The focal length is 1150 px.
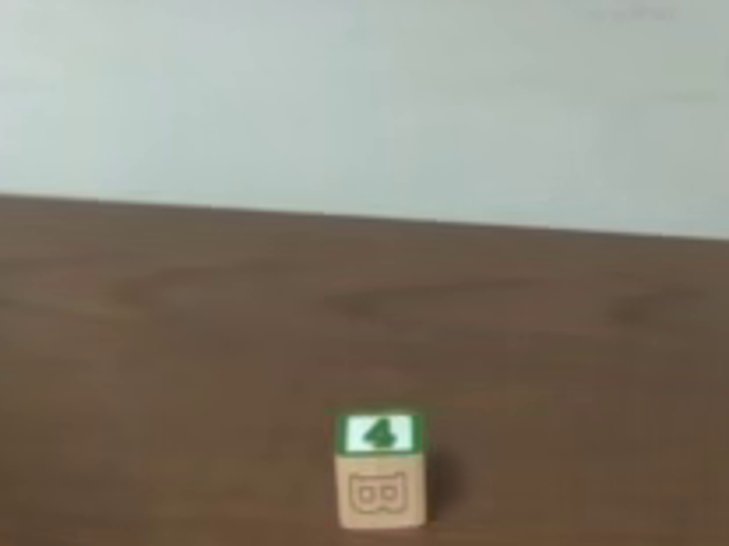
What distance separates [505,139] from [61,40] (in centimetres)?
24.9

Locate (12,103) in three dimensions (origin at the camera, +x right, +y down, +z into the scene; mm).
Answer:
(-194, -93, 691)

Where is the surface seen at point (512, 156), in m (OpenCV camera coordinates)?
(0.083, -0.063, 0.629)

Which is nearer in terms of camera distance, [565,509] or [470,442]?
[565,509]

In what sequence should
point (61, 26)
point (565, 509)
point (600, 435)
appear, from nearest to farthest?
point (565, 509) < point (600, 435) < point (61, 26)

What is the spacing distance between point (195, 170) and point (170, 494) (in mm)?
299

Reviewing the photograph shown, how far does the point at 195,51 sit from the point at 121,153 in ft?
0.259

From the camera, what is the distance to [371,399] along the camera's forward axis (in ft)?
1.529

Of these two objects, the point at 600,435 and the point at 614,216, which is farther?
the point at 614,216

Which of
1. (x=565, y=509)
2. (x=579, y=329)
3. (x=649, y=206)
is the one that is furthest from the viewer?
(x=649, y=206)

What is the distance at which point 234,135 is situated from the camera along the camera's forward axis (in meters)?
0.665

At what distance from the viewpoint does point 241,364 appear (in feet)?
1.633

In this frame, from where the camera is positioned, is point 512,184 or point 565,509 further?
point 512,184

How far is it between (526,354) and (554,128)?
170mm

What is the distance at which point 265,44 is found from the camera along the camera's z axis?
2.097 feet

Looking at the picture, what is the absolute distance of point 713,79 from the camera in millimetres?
585

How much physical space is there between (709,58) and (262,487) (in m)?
0.330

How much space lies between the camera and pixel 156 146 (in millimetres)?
680

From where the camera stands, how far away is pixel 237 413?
0.460 m

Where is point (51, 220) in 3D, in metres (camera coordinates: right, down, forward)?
(-0.163, -0.026, 0.645)

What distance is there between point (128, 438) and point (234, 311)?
10.6 centimetres

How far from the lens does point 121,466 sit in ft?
1.421

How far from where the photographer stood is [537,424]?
1.457 ft
